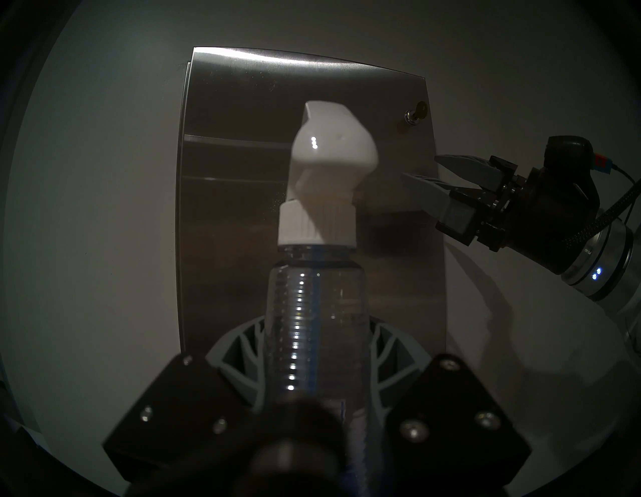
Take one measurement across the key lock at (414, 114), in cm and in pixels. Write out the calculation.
Real size ≈ 3.1 cm
Opposite edges: (406, 121), (427, 105)
Size in pixels = sqrt((427 - 406)^2 + (121 - 105)^2) = 26 px
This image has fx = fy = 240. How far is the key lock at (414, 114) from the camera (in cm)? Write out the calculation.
Distance from the camera = focal length * real size / size in pixels = 240 * 3.1 / 26 = 28.6 cm
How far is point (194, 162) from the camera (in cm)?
23.2
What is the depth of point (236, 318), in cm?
23.7
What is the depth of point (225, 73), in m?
0.241
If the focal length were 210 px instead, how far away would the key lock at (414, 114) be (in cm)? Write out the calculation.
Distance from the camera = focal length * real size / size in pixels = 210 * 3.1 / 26 = 25.0 cm
